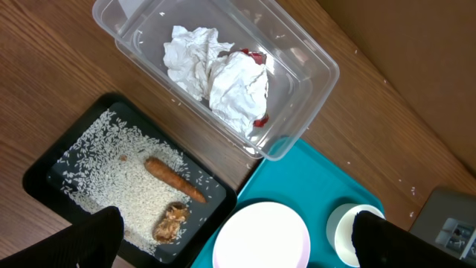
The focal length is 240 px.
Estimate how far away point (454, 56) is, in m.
0.38
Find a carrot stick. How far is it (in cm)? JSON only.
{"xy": [158, 168], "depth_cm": 38.4}
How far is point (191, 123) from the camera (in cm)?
42.1
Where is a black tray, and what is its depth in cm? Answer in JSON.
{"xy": [43, 179], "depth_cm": 36.3}
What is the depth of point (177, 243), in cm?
41.4
